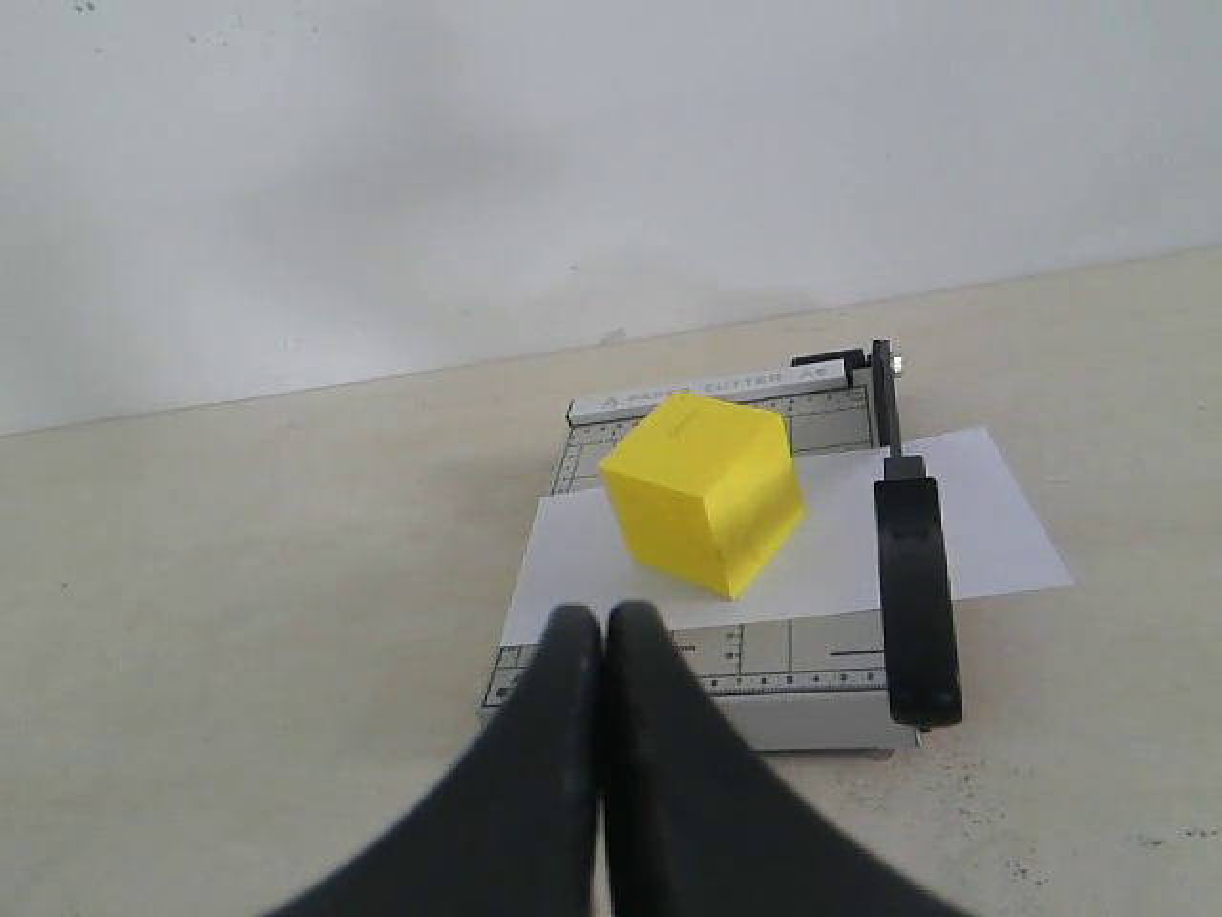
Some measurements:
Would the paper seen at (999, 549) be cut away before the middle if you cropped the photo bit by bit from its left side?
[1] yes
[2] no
2
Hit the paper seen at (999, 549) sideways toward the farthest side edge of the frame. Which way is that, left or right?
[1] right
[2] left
2
